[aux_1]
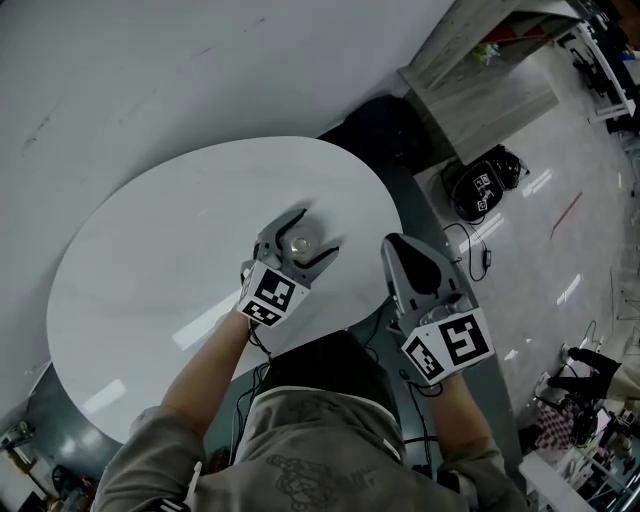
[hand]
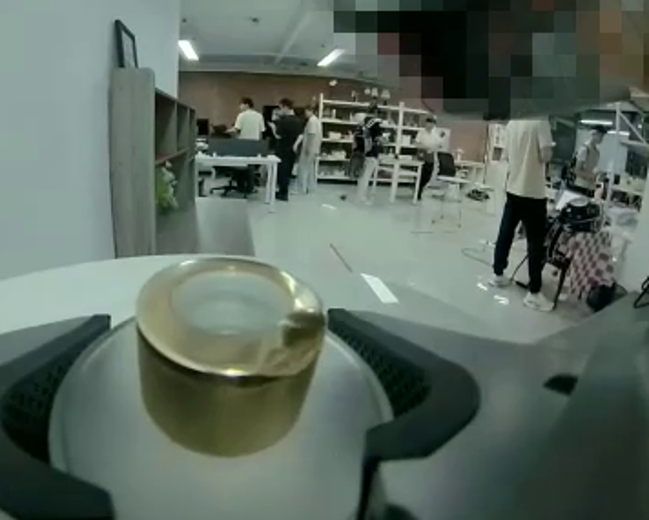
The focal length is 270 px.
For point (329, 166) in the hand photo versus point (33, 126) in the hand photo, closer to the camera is point (33, 126) in the hand photo.
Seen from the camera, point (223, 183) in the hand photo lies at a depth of 4241mm.
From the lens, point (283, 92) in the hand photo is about 4208mm away.
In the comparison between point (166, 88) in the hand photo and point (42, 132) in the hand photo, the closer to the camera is point (42, 132) in the hand photo.
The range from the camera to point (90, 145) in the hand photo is 448mm.
